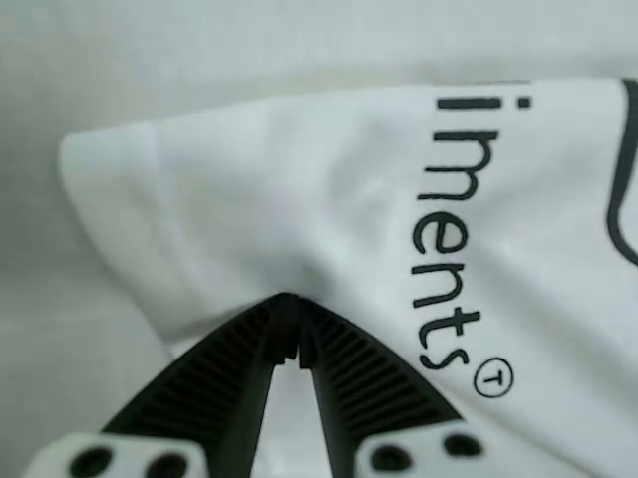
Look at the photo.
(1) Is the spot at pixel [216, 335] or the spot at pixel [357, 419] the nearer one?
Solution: spot at pixel [357, 419]
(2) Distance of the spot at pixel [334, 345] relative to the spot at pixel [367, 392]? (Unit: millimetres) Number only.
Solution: 19
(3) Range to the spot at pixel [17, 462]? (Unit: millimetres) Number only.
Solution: 144
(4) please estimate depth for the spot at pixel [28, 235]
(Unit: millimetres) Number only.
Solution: 119
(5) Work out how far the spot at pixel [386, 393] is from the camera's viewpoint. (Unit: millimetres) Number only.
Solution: 105
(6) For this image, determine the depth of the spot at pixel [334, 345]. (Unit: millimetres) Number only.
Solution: 121
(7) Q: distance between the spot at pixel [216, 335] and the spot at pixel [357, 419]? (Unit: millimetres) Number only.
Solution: 46
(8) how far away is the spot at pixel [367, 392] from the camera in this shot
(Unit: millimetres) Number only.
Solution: 105
